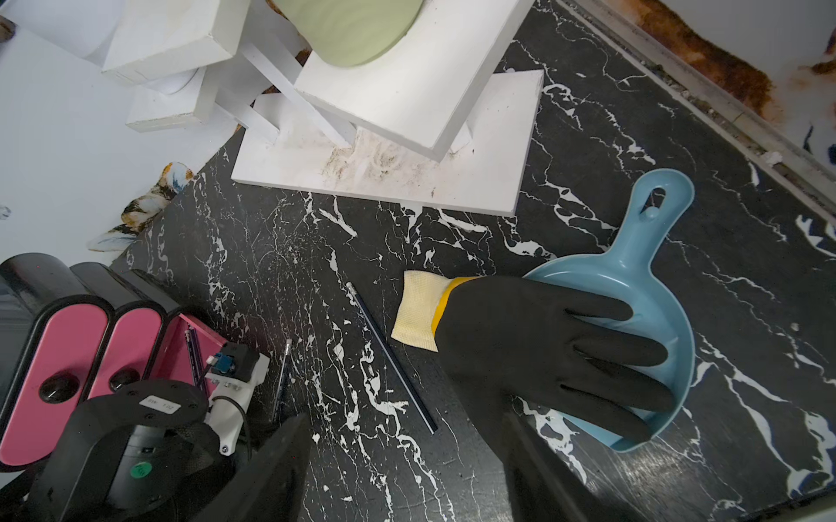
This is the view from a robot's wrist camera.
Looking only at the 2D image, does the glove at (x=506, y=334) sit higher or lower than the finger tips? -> Higher.
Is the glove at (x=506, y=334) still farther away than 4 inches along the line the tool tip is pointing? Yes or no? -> yes
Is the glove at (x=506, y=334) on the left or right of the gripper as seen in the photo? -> Right.
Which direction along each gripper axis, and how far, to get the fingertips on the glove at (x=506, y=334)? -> Right: 3.5 inches / down: 3.3 inches / forward: 5.9 inches.
